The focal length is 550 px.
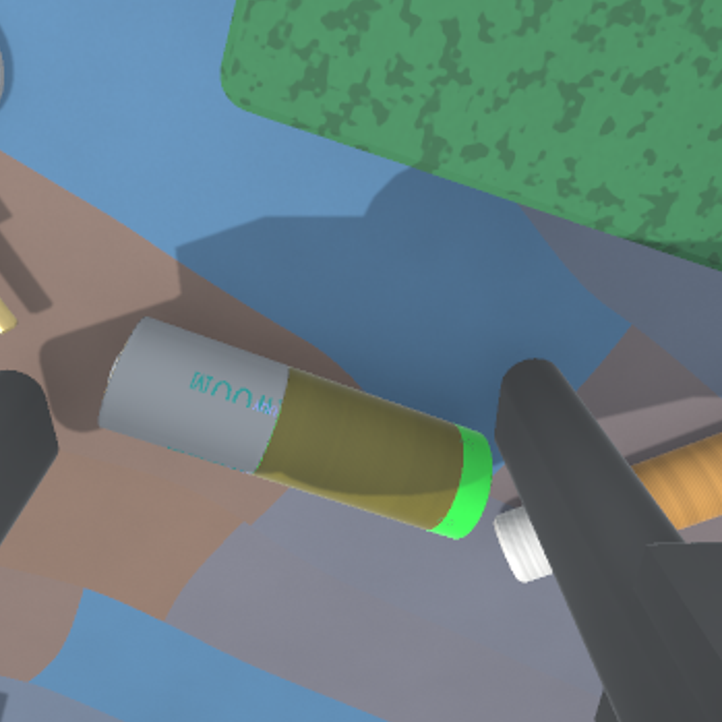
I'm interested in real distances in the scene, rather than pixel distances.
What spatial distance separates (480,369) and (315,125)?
7.3cm

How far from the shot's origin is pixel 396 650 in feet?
0.524

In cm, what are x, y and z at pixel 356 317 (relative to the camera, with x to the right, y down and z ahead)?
(-0.1, -0.9, 10.8)

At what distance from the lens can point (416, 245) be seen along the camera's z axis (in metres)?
0.100

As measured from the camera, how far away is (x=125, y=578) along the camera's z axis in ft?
0.468

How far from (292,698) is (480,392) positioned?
110mm

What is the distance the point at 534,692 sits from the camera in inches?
6.72

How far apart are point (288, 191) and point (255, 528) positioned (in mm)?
81

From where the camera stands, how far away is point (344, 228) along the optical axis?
3.86 inches

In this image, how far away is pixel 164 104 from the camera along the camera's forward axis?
85mm

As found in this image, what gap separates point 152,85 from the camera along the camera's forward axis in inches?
3.29

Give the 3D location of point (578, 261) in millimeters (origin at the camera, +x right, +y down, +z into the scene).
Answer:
(40, -19, 103)

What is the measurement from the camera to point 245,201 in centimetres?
9.4
